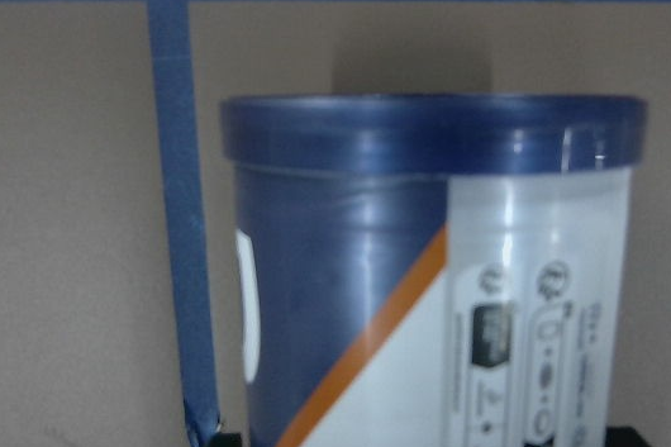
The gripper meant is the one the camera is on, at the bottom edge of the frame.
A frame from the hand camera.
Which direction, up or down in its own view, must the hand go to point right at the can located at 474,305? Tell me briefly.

Up.

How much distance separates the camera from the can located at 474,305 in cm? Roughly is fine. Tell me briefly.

Maybe 9 cm.

